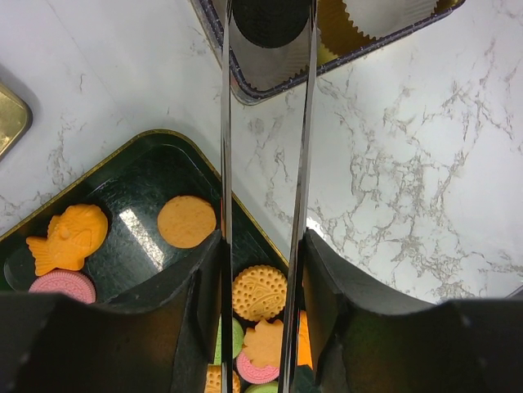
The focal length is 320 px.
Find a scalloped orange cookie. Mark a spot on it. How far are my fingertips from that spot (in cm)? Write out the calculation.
Where the fingertips would meet: pixel (262, 237), depth: about 14.9 cm
Scalloped orange cookie: pixel (260, 286), depth: about 25.9 cm
Forward = object depth - fingertip depth = 25.9 - 14.9 = 11.0 cm
Right of the fingertips: about -0.3 cm
Down from the fingertips: about 5.3 cm
Total distance = sqrt(forward^2 + right^2 + down^2) = sqrt(11.0^2 + (-0.3)^2 + 5.3^2) = 12.2 cm
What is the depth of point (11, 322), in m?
0.033
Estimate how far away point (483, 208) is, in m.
0.308
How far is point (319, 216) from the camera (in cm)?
27.6
